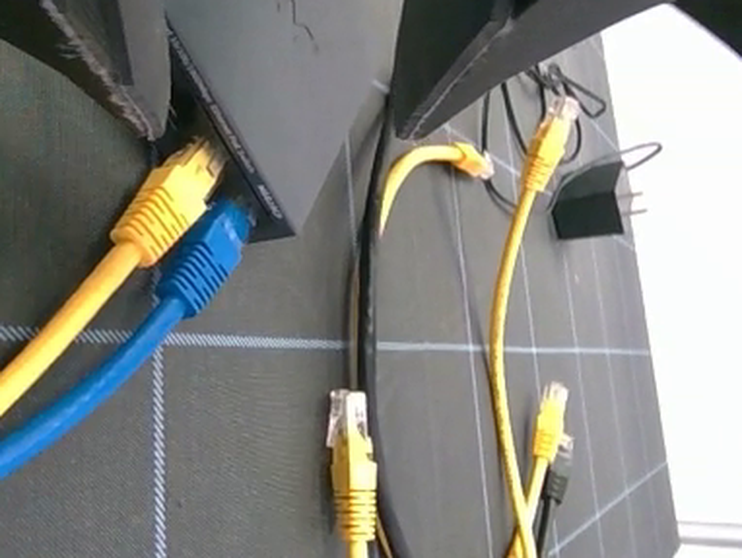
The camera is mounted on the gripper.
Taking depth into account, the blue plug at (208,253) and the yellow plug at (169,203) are 1.6 cm apart.
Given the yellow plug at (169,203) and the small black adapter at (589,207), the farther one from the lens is the small black adapter.
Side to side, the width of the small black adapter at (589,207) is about 4.2 cm.
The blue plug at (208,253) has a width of 1.4 cm.
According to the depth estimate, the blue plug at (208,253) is 18.0 cm from the camera.
